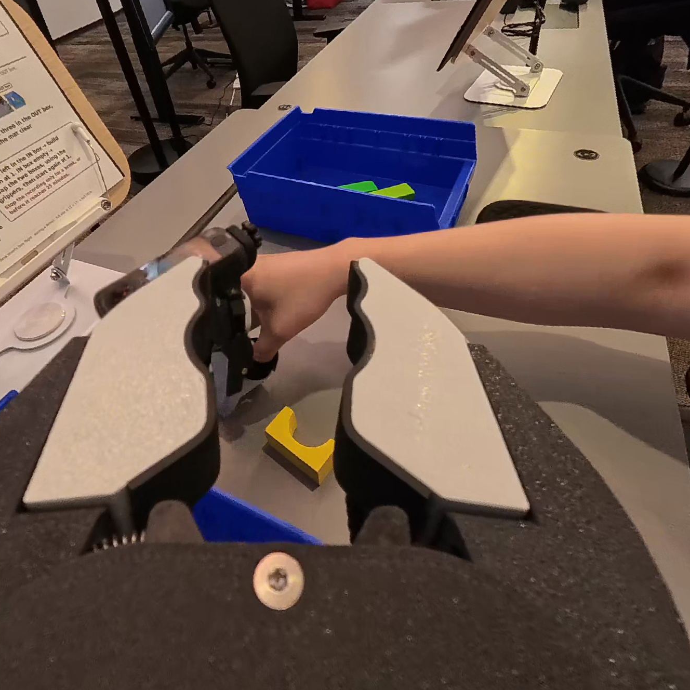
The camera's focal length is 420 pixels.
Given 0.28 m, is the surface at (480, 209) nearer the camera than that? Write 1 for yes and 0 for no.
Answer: 0
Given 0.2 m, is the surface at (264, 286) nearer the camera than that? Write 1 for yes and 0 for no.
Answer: 0
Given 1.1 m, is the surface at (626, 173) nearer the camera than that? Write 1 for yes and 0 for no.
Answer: 1
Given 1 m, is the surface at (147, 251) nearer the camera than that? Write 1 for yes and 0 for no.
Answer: 1
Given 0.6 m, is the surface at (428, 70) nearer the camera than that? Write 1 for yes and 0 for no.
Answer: 0
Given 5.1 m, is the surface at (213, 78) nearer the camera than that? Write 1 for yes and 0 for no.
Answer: 1
